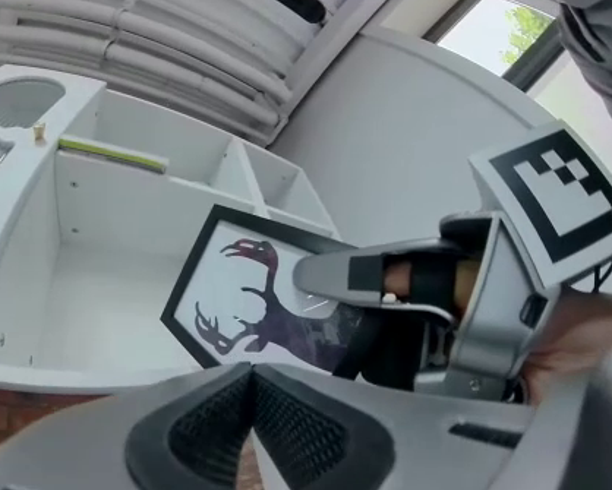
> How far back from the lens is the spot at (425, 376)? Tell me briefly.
About 0.096 meters.
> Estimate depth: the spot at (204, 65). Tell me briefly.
0.909 meters or so.
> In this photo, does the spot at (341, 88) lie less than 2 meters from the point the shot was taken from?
yes
